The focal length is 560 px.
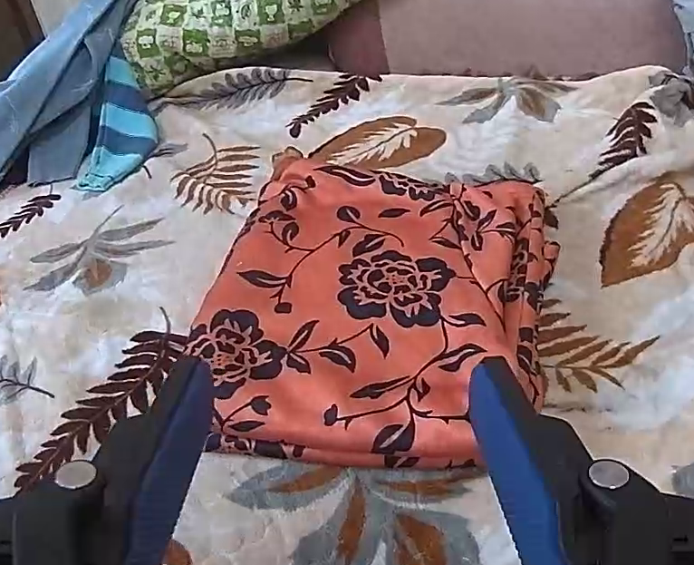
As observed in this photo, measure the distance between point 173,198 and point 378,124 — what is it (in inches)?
10.15

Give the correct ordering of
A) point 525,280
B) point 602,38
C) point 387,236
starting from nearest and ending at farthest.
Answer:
1. point 525,280
2. point 387,236
3. point 602,38

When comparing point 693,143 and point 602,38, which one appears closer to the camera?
point 693,143

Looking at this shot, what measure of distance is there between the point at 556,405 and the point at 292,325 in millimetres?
180

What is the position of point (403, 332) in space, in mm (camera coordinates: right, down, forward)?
(36, 32, 349)

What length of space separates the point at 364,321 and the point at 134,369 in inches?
7.58

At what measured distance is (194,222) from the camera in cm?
56.2

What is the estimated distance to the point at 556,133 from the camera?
0.56 m

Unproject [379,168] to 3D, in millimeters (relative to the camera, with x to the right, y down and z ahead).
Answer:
(35, -121, 584)

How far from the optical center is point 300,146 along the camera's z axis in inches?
25.47

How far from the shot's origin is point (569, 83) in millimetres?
633

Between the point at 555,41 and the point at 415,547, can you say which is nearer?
the point at 415,547

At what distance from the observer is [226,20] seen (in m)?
0.71

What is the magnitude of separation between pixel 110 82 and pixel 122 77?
0.068 feet

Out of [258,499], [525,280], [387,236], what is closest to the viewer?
[258,499]

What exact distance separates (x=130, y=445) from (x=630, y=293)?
1.288 feet

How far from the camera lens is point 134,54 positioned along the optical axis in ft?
2.39

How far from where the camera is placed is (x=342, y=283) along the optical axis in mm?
383

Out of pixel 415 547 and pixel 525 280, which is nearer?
pixel 415 547

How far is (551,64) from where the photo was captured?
69.3 centimetres

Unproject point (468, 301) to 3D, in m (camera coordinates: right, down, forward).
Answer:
(0.077, 0.013, 0.348)

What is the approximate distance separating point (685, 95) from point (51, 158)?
2.772 ft

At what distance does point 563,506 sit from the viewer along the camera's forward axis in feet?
0.26
